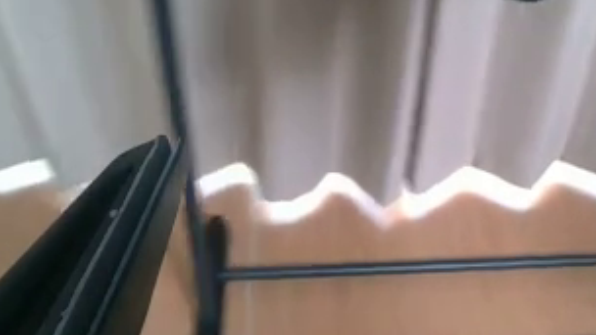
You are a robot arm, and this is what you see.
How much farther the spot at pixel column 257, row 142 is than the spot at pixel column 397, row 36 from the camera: 16 cm.
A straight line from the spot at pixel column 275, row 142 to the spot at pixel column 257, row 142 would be 4 cm long.
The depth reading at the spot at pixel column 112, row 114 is 110 cm.
